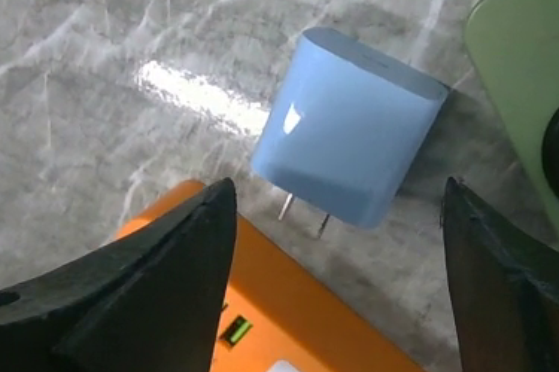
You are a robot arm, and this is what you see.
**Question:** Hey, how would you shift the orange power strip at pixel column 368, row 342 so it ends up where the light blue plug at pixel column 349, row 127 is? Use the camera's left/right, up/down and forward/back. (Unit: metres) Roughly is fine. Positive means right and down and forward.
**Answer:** -0.01, -0.07, -0.04

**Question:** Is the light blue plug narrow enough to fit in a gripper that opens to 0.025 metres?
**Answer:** No.

